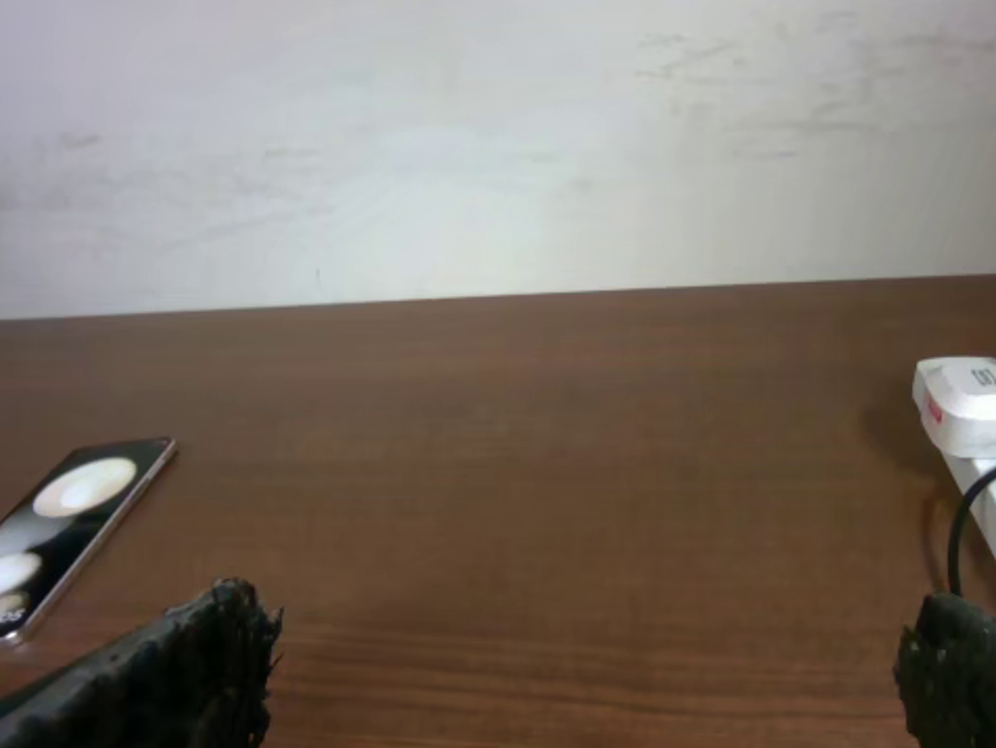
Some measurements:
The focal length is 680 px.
Operator: How far off is the phone at (7,581) from whoever took this picture, in mm? Tell me briefly.
Robot: Around 352 mm.
Operator: Work out how far left or right the phone at (7,581) is from the claw. Answer in mm. Tell me briefly.
Robot: 309 mm left or so.
